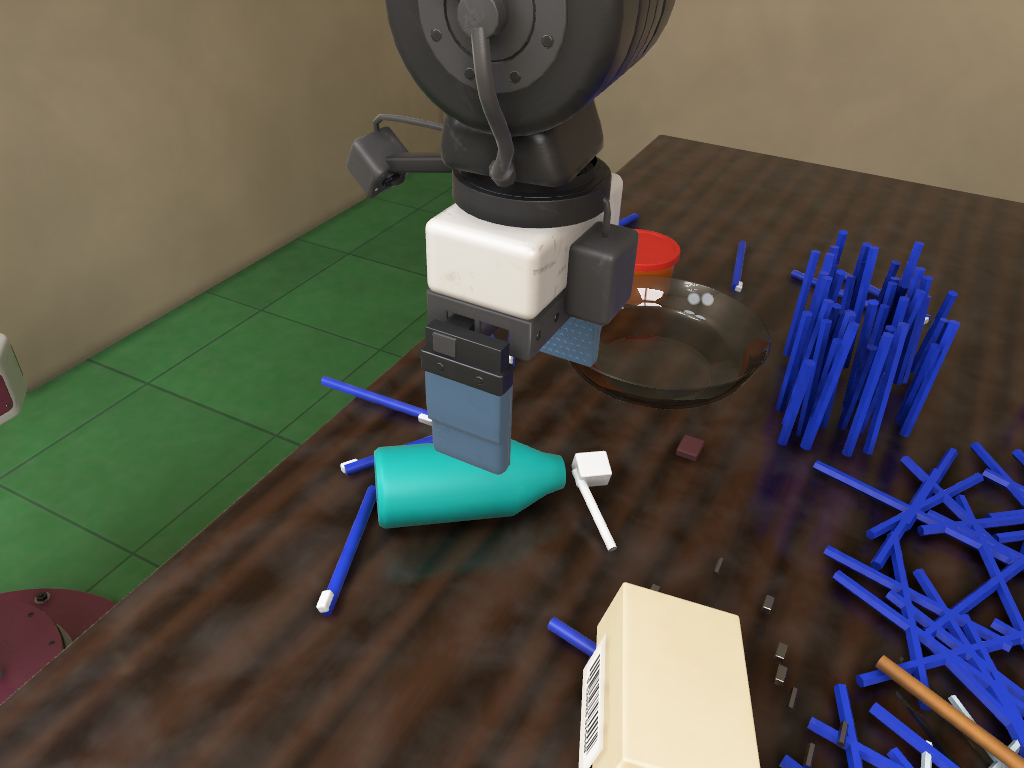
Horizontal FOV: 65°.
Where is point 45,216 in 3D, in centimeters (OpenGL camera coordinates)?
(-110.4, 39.6, -190.8)

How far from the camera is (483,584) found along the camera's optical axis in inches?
24.38

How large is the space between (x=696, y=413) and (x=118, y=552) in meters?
1.285

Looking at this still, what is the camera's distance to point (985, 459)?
0.741 m

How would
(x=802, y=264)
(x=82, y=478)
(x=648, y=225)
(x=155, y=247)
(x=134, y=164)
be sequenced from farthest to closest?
(x=155, y=247), (x=134, y=164), (x=82, y=478), (x=648, y=225), (x=802, y=264)

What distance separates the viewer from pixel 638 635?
48.4cm

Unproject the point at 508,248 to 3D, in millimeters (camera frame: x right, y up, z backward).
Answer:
(-1, 54, -322)

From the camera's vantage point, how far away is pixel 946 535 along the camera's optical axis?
2.215 ft

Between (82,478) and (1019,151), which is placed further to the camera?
(1019,151)

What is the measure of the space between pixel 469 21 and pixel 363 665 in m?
0.438

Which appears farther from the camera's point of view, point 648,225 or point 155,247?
point 155,247

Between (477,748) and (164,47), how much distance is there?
2.084 meters

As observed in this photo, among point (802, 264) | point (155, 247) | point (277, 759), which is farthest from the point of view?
point (155, 247)

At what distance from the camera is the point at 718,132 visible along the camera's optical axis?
285.1 cm

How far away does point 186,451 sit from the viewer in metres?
1.845

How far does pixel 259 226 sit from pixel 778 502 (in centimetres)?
221.4

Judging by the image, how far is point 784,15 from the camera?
8.414ft

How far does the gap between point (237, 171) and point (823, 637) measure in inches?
88.85

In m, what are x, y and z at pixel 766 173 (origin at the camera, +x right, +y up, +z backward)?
(0.421, 0.348, -1.332)

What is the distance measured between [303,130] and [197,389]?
1.024 metres

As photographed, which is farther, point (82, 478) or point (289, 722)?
point (82, 478)

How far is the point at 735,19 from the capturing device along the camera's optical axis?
8.652 ft

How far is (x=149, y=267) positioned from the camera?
2224 mm
